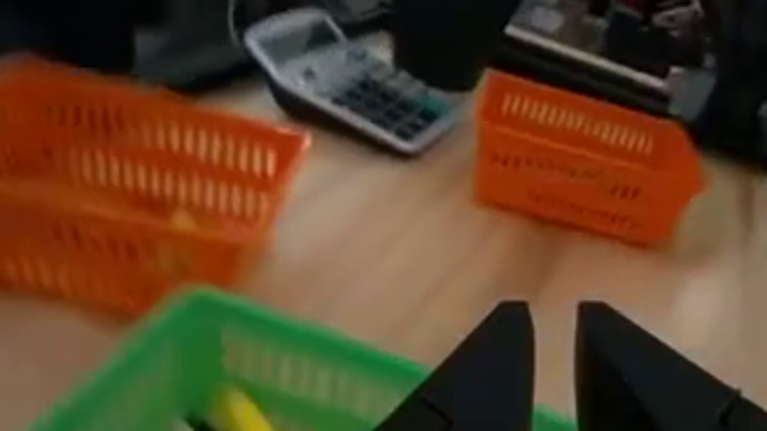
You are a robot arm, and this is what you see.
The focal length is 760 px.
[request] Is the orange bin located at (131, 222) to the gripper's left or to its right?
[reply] That's left.
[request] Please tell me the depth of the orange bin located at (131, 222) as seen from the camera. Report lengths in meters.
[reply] Estimated at 0.284 meters.
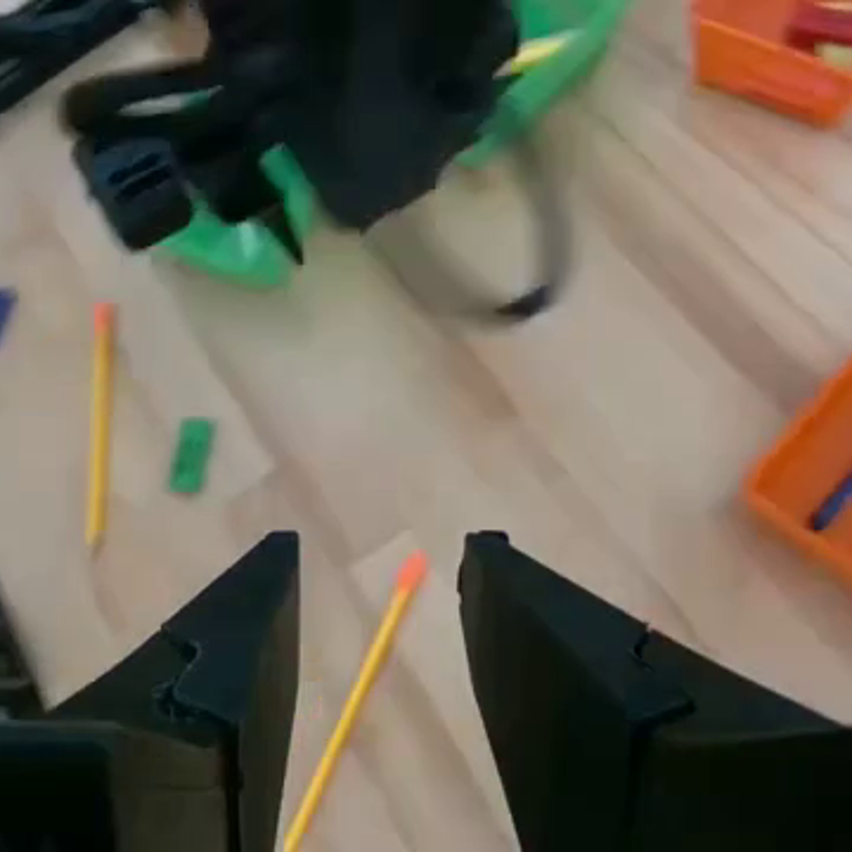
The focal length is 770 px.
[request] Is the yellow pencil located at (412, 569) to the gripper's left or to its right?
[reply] That's right.
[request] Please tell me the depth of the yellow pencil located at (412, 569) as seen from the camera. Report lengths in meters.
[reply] Estimated at 0.434 meters.
